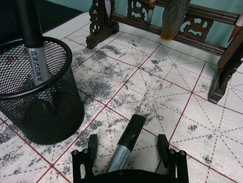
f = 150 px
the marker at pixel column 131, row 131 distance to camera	18.1 cm
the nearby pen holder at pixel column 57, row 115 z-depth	16.0 cm
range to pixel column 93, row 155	14.7 cm
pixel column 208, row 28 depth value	21.7 cm
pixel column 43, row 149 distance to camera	18.2 cm
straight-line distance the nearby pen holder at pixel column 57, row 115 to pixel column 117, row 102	9.5 cm
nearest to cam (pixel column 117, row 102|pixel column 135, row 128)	pixel column 135, row 128
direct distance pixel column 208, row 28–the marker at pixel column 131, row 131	18.7 cm
